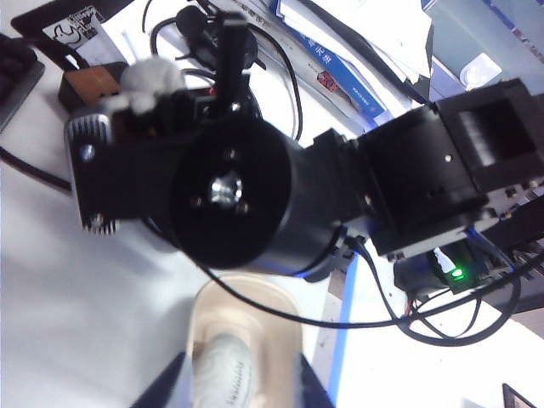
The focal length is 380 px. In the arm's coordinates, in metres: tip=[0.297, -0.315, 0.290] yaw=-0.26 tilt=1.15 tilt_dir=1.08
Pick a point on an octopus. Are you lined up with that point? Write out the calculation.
Octopus: pixel (151, 76)
Spot straight below the gripper: below the image
Error right in the image ≈ -0.040 m
Error up in the image ≈ 0.239 m
Image right, in the arm's axes = (cos(yaw), sin(yaw)) = (cos(-0.26), sin(-0.26)) = (0.966, -0.257)
Image up, in the arm's axes = (-sin(yaw), cos(yaw)) = (0.257, 0.966)
Move = error right · image right + error up · image up = -0.040 · (0.966, -0.257) + 0.239 · (0.257, 0.966) = (0.023, 0.241) m
Target = tip + move = (0.297, -0.315) + (0.023, 0.241) = (0.320, -0.074) m
Length of the move = √(0.023² + 0.241²) = 0.242 m
Lined up (within 0.02 m)? 0.242 ≥ 0.02, so no
